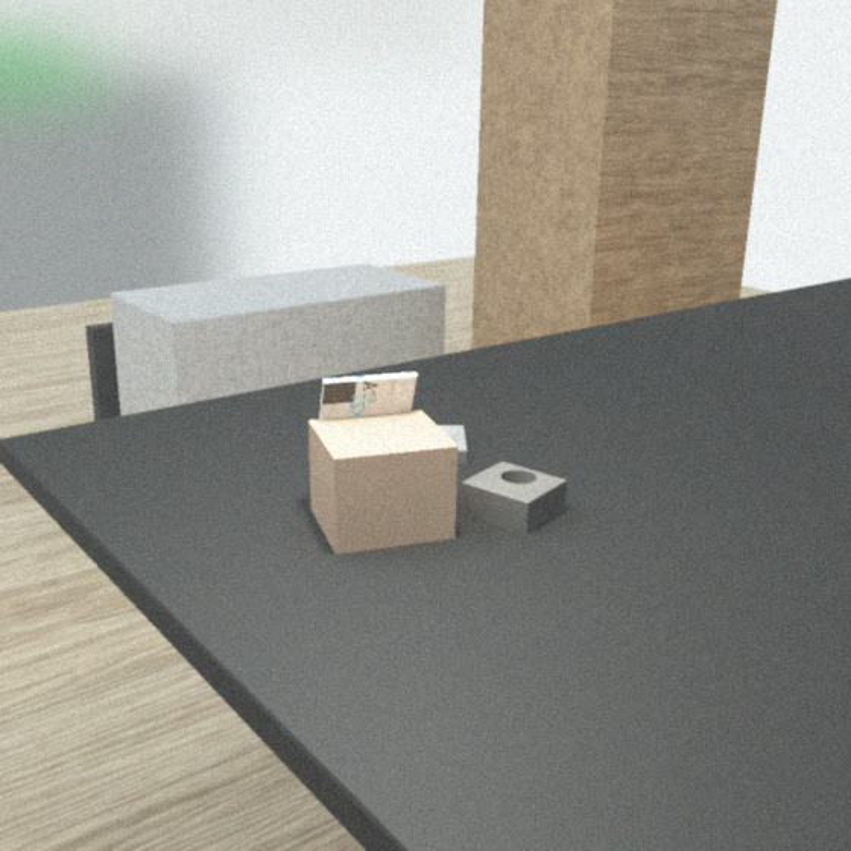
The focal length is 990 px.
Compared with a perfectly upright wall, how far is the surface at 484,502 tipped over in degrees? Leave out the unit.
0
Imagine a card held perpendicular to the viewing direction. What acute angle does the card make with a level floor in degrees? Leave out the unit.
70
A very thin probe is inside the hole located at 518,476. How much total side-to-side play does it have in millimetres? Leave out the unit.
35
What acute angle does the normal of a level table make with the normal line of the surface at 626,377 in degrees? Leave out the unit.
0
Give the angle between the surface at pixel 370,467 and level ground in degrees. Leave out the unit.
90
